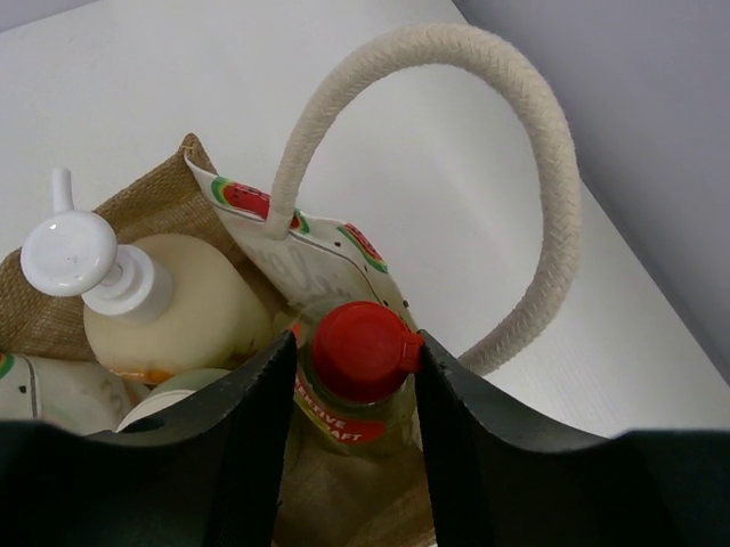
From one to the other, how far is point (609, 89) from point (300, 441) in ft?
1.13

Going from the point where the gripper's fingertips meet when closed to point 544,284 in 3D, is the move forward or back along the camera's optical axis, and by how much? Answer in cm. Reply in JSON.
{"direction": "back", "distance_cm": 3.2}

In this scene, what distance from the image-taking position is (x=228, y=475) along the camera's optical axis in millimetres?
74

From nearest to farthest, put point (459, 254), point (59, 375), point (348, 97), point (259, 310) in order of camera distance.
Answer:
point (348, 97) → point (59, 375) → point (259, 310) → point (459, 254)

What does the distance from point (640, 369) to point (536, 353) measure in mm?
77

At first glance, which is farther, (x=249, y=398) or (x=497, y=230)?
(x=497, y=230)

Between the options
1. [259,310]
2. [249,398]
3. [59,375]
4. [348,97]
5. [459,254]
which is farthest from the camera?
[459,254]

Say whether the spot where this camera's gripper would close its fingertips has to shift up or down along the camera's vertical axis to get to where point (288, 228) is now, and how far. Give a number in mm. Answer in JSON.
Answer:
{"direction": "up", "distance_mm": 43}

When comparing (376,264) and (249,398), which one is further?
(376,264)

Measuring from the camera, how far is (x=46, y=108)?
38.3 centimetres

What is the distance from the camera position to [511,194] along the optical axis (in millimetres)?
369

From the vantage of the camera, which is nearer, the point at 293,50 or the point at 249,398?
the point at 249,398

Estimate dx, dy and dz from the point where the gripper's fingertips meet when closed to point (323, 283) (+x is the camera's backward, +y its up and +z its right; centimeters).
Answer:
(-9.1, 1.7, -1.9)

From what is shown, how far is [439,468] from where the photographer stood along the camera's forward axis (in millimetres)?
102

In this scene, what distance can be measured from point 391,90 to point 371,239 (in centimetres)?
14.7

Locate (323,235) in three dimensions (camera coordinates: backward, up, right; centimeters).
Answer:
(-20.8, 1.9, -1.9)

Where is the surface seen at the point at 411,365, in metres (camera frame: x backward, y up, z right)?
(-0.129, -0.025, 0.013)

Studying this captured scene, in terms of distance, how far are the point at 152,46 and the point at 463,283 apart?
0.35 meters

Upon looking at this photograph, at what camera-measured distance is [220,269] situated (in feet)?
0.72

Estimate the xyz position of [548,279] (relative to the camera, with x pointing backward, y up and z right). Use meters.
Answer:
(-0.116, -0.001, 0.048)

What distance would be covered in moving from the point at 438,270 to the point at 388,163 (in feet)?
0.33

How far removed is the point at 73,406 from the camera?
8.11 inches

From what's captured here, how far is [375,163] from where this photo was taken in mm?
375

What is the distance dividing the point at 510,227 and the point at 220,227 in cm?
22.6

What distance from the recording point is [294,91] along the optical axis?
39.6cm

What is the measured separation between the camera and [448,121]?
390 mm

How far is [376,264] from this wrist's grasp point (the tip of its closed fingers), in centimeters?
4.8
